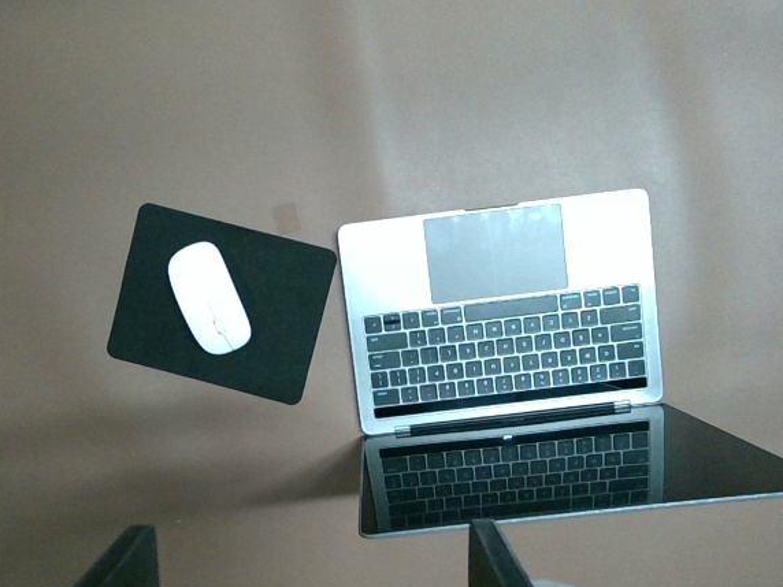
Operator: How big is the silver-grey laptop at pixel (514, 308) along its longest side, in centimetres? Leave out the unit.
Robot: 30.3
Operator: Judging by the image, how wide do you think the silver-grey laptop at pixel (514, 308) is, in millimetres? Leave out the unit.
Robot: 205
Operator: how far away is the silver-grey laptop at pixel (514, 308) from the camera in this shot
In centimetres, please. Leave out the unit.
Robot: 52.3
